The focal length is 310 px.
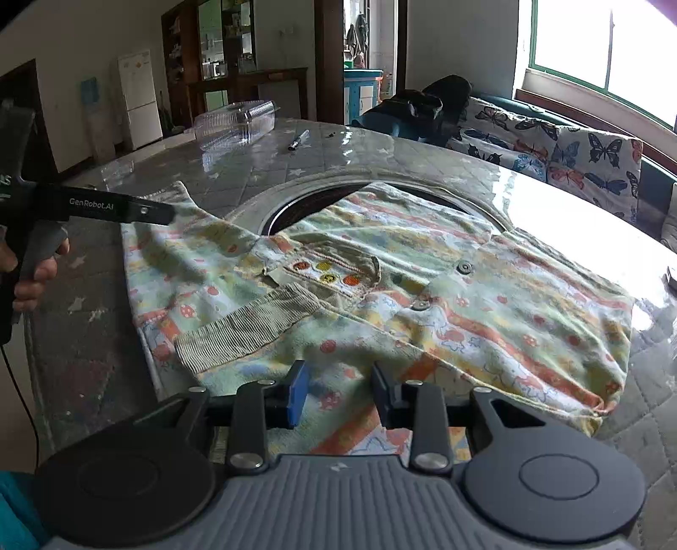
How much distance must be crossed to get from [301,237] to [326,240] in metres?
0.025

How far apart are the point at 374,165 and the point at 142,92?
4533 millimetres

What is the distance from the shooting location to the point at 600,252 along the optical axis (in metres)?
0.289

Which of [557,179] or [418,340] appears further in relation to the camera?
[557,179]

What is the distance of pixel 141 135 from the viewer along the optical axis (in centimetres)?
338.4

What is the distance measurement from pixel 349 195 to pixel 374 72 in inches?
141.14

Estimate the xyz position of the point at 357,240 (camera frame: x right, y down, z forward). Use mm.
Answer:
(18, -48, 288)

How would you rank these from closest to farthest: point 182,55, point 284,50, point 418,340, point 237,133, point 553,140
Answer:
point 418,340 → point 237,133 → point 553,140 → point 284,50 → point 182,55

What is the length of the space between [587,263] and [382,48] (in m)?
4.628

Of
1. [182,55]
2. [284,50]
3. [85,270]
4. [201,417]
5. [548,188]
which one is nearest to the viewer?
[201,417]

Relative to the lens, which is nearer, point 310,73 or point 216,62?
point 310,73

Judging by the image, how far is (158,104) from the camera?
3.597 m

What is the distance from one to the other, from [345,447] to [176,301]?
16.0 cm

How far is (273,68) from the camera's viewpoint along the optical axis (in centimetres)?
245.3

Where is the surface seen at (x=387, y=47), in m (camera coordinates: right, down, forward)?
(0.697, -3.409, 3.363)

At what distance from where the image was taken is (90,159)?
10.616ft

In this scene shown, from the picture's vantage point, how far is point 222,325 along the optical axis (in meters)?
0.197

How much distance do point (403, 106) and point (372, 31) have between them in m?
3.231

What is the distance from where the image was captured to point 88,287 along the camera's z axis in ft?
0.807

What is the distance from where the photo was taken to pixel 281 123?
0.689 meters

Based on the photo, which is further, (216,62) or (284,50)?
(216,62)

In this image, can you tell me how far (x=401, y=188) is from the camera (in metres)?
0.388

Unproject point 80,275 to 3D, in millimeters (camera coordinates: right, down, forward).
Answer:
(-285, -18, 261)
